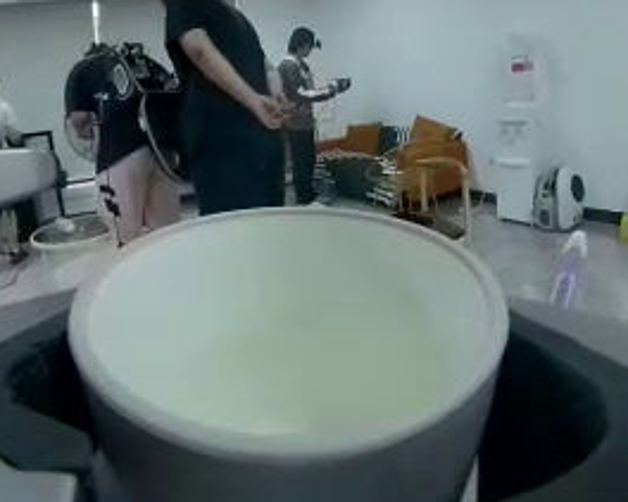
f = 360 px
Question: Please verify whether the lens is less than 4.4 metres from the point at [457, 5]. Write 1 for yes and 0 for no.
Answer: 1

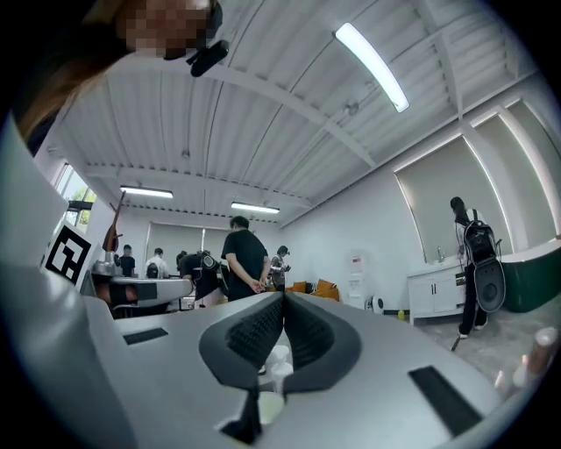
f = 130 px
Question: Please verify whether the lens is less than 3 metres from the point at [240, 122]. Write 1 for yes and 0 for no.
Answer: 1

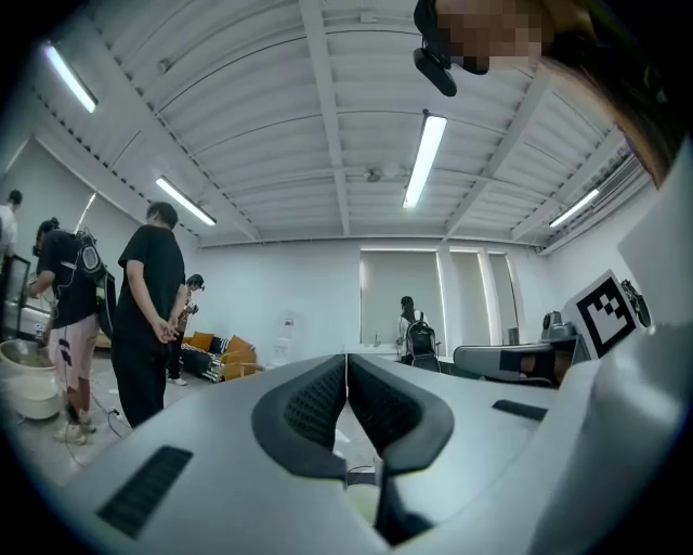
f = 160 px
Question: Please verify whether the lens is less than 1 metre from the point at [367, 201]. Write 1 for yes and 0 for no.
Answer: 0

